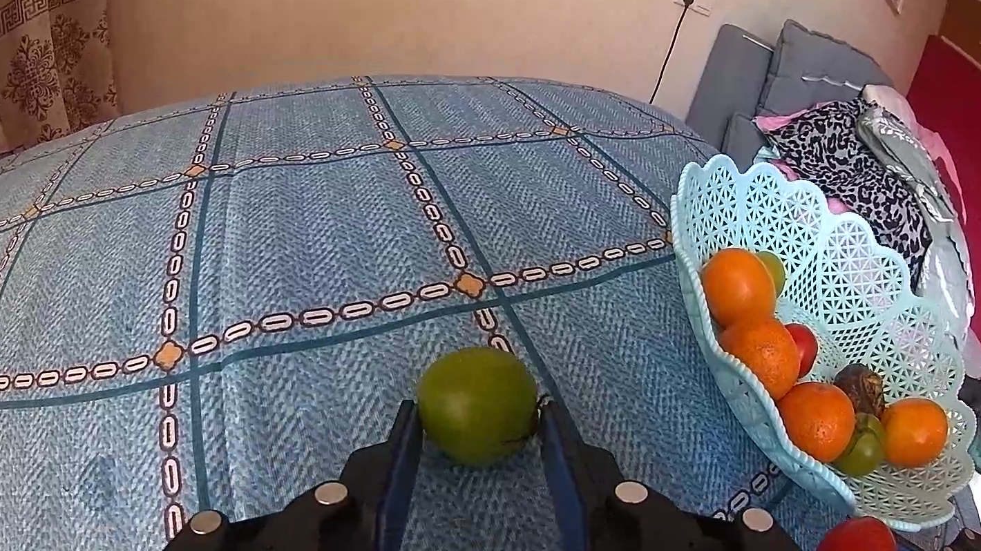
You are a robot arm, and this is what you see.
An arrow in the image starts at the large green fruit seen at [476, 398] and ends at the smooth red tomato seen at [802, 336]. Ignoring vertical movement, which way does it point, right or left?
Options: left | right

right

Suppose someone mistakenly exchanged the positions of the smooth red tomato seen at [802, 336] and the large green fruit seen at [476, 398]. Would the large green fruit seen at [476, 398] end up on the left or right of the smooth red tomato seen at [802, 336] from this camera's view?
Options: right | left

right

